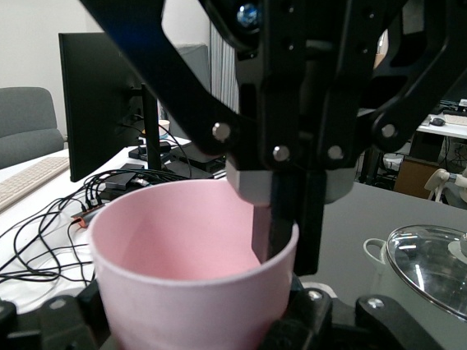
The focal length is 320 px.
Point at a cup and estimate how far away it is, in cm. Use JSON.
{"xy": [180, 285], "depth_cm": 8.8}
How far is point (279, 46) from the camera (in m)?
0.10
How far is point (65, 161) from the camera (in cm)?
114.2
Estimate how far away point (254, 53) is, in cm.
10.3
